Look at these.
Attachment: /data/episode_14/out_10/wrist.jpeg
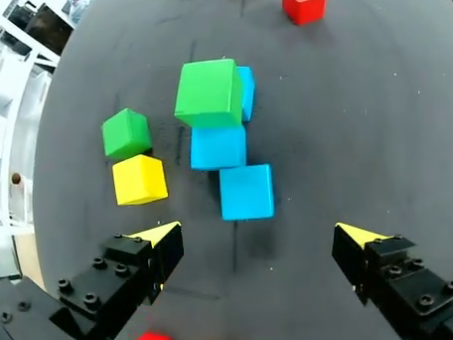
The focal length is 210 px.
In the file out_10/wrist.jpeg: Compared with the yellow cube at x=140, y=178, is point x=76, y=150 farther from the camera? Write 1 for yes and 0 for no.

1

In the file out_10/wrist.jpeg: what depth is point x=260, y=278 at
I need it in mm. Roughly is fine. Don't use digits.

One hundred forty-one millimetres.

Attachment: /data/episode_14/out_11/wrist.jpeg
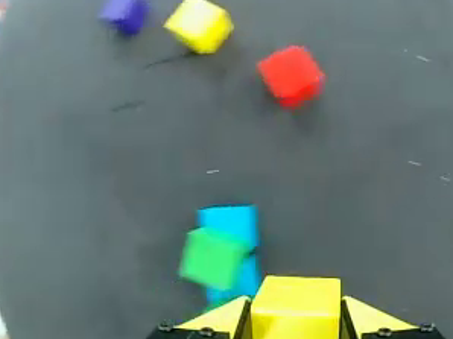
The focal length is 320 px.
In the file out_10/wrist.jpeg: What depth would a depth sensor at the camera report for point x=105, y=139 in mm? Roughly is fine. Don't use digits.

One hundred fifty-two millimetres.

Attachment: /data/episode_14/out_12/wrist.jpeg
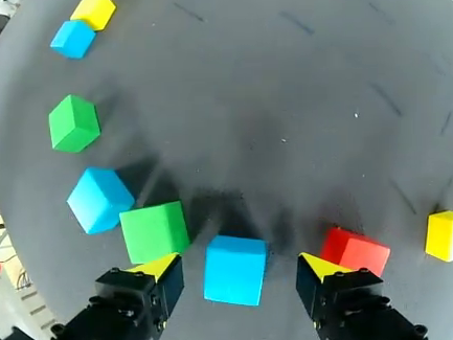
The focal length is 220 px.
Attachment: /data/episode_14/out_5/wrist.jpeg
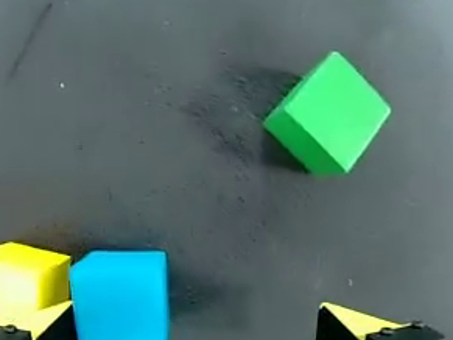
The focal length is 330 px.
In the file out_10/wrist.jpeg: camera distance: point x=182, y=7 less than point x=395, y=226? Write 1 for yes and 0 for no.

0

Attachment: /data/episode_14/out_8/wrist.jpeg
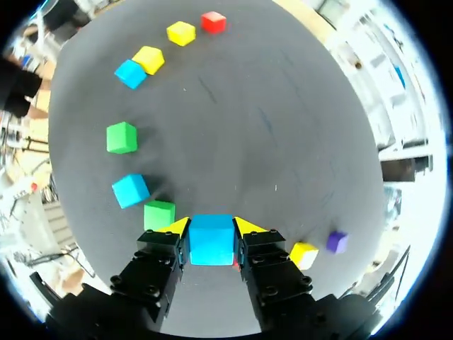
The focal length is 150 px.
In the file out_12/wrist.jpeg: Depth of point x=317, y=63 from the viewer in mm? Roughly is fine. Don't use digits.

One hundred thirty-one millimetres.

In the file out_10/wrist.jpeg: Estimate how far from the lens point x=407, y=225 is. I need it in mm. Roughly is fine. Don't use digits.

One hundred fourteen millimetres.

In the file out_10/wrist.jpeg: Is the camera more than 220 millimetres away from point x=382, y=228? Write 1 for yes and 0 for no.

0

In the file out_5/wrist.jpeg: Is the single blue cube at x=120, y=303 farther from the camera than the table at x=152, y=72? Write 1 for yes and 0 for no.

0

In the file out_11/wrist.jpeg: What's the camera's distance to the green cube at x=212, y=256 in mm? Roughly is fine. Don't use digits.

One hundred eighty-five millimetres.

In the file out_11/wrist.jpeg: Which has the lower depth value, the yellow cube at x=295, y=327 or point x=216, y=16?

The yellow cube at x=295, y=327.

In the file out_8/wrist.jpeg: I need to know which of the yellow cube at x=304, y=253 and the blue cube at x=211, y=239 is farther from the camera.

The yellow cube.

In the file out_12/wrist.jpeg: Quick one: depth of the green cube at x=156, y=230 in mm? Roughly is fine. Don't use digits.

One hundred nine millimetres.

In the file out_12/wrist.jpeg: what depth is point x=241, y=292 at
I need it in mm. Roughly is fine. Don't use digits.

Ninety-nine millimetres.

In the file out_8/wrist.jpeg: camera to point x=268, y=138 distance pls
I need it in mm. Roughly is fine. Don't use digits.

One hundred eighty-three millimetres.

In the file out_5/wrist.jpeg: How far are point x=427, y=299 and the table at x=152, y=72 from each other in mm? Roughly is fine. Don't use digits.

One hundred sixty-seven millimetres.

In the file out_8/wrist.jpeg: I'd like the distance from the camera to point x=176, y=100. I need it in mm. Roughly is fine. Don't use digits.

One hundred seventy-eight millimetres.

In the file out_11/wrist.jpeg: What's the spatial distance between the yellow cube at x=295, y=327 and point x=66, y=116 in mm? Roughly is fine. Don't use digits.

Two hundred ninety-five millimetres.

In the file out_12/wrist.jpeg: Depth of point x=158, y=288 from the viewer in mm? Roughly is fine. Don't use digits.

Seventy-five millimetres.

